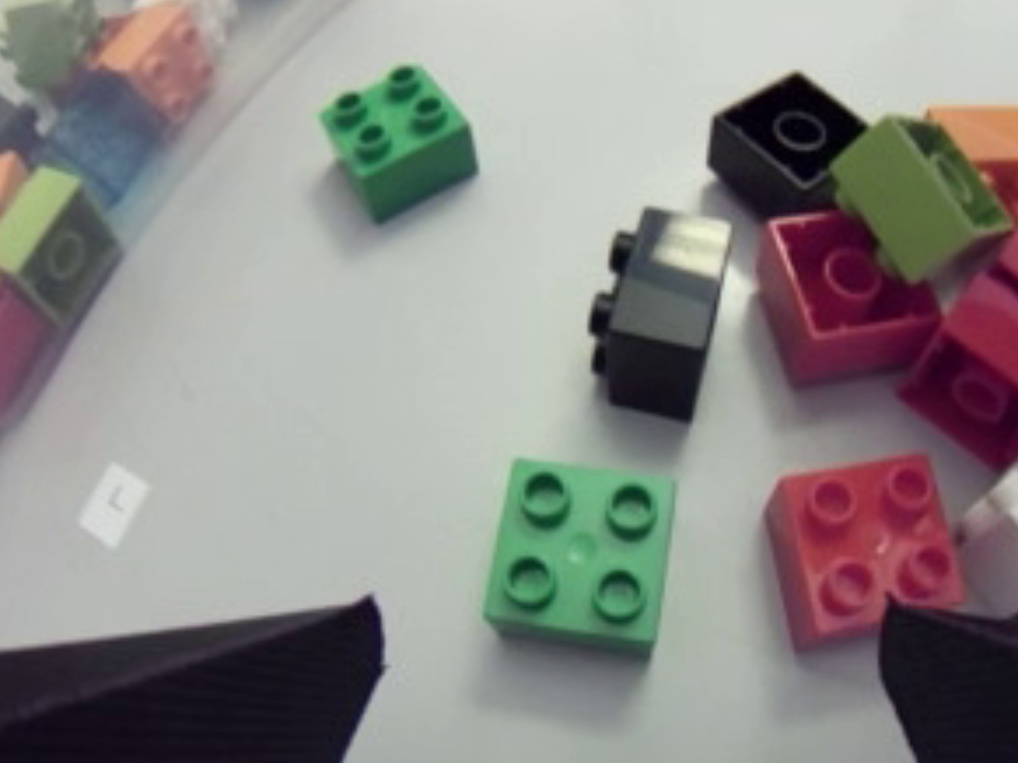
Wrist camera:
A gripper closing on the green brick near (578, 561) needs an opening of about 3.1 cm.
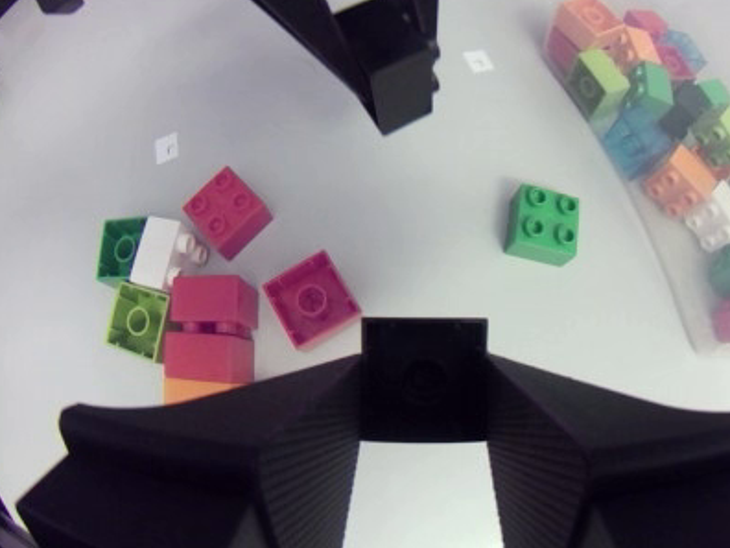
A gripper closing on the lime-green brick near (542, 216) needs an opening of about 3.3 cm.
